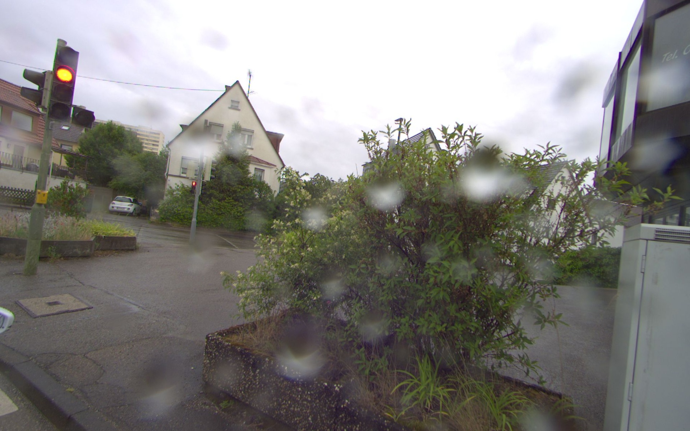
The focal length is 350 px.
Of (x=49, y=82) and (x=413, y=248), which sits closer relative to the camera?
(x=413, y=248)

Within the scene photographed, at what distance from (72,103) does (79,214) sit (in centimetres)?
367

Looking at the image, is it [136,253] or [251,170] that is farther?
[251,170]

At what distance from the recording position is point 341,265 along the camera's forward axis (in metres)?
3.19

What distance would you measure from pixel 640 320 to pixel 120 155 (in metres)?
42.3

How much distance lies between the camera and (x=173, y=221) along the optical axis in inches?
921

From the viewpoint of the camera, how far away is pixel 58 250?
21.6ft

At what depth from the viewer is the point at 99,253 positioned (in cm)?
782

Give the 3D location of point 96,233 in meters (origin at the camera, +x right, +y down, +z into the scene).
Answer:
(-5.69, 0.18, 8.06)

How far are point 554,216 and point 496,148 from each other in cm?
73

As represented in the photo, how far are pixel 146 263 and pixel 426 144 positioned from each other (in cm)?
705

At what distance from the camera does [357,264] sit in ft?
9.25

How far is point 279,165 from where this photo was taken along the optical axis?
93.1 feet

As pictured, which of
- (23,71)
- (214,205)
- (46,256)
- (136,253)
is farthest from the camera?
(214,205)

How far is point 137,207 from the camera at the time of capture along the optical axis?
95.9ft

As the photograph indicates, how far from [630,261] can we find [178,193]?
2815cm

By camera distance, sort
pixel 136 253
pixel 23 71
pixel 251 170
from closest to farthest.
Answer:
pixel 23 71 → pixel 136 253 → pixel 251 170

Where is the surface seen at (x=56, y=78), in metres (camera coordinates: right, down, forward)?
(-4.31, -2.09, 5.27)

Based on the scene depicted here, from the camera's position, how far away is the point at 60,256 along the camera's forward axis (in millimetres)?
6629

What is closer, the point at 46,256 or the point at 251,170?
the point at 46,256

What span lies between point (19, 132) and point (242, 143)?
17135mm

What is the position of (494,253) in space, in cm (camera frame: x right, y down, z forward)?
(81, 15, 195)

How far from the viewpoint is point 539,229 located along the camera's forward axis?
2457 millimetres
